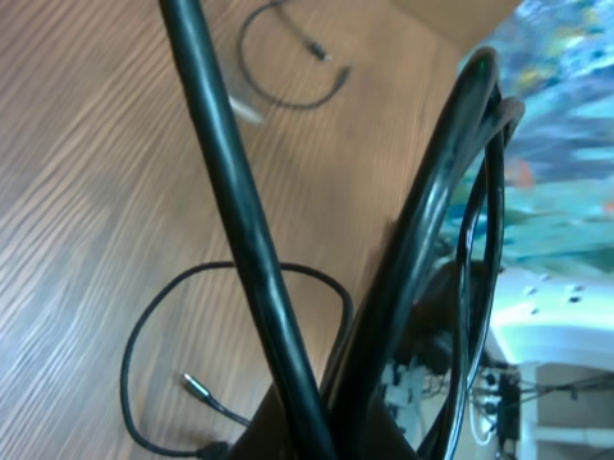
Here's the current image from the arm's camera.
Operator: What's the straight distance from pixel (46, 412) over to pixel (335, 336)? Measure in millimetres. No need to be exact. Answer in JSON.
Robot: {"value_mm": 264}
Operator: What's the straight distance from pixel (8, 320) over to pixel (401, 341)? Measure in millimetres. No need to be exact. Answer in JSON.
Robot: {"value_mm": 330}
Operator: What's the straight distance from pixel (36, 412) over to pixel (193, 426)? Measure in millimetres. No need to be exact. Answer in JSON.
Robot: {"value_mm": 121}
